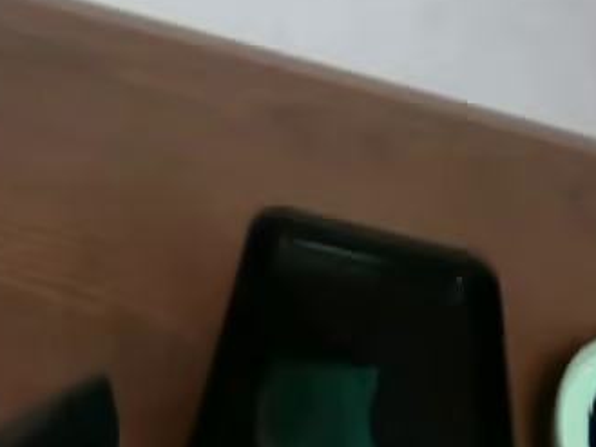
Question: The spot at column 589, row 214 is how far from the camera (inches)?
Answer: 21.9

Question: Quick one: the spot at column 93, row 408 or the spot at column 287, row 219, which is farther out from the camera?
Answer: spot at column 287, row 219

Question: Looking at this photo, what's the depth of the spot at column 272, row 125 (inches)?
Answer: 21.7

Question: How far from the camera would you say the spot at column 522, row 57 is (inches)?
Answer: 22.8

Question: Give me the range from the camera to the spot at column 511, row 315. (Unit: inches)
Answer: 17.9

